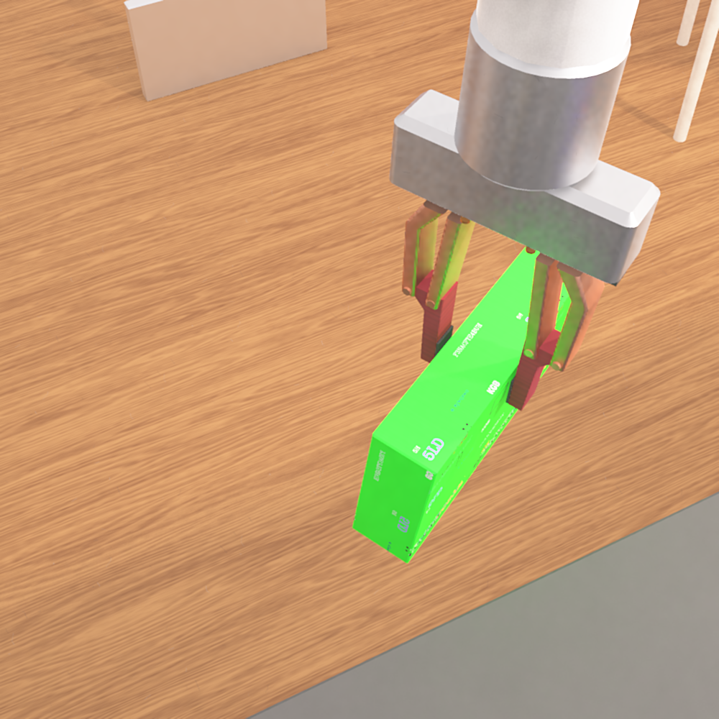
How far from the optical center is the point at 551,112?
1.288 ft

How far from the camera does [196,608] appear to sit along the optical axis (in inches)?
63.19

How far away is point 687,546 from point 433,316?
0.732ft

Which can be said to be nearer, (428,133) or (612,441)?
(428,133)

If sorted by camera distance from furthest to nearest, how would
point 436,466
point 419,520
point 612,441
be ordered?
point 612,441
point 419,520
point 436,466

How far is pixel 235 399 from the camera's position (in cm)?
186.4

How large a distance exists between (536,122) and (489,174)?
0.111 ft

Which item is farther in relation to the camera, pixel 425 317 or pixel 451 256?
pixel 425 317

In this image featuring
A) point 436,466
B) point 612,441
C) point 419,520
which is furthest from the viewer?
point 612,441

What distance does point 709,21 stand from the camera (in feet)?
6.823

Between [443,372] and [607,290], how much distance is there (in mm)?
1570

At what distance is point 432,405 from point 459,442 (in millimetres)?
24

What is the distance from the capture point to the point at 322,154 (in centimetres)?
229.6

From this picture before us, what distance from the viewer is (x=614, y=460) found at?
1772 millimetres

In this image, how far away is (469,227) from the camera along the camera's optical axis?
0.498 metres

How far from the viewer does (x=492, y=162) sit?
1.373 feet

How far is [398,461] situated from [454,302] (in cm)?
9.8

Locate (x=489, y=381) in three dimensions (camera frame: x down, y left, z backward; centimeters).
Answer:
(1.1, -6.7, -52.5)

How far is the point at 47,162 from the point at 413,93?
2.820ft

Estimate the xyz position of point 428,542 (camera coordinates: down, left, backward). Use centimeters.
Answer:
(29.8, -11.2, -167.5)

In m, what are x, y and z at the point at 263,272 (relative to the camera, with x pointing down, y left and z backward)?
(-0.174, 0.193, -2.065)

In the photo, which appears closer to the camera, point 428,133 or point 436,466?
point 428,133

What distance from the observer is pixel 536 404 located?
1.850 meters
